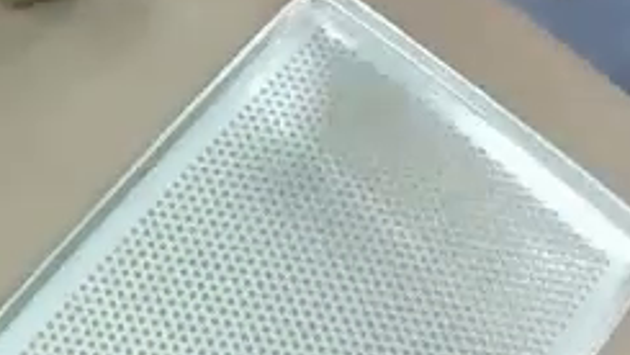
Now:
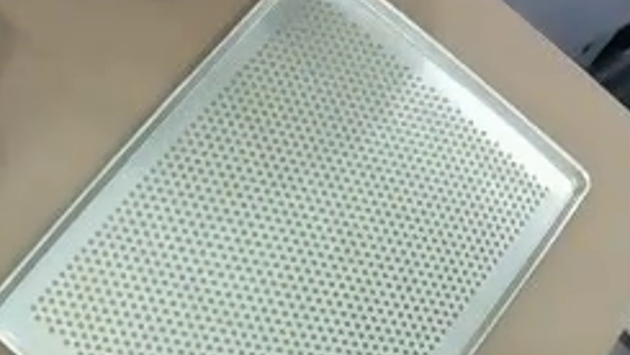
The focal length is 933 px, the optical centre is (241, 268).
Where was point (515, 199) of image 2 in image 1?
[573, 268]
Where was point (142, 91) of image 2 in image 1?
[116, 147]
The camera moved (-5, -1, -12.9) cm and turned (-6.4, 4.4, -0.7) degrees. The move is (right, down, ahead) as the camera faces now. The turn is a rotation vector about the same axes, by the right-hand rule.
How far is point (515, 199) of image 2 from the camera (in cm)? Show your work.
Same point in image 1: (573, 268)
Lens distortion: too large to triangulate
Estimated depth ≈ 73.9 cm
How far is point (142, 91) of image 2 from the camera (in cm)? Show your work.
Same point in image 1: (116, 147)
Lens distortion: small
With the camera's turn undone = (116, 147) rotated by (6.4, -4.4, 0.7) degrees = (41, 35)
Disparity in x = 41 - 142 = -101 px
Pixels from centre = 41 - 241 = -200 px
Depth = (focal length * move right - pixels from centre * move ahead) / disparity = (933 * (-5) - (-200) * (-12.9)) / (-101) = (-4665 - 2580) / (-101) = -7245 / (-101) = 71.7 cm
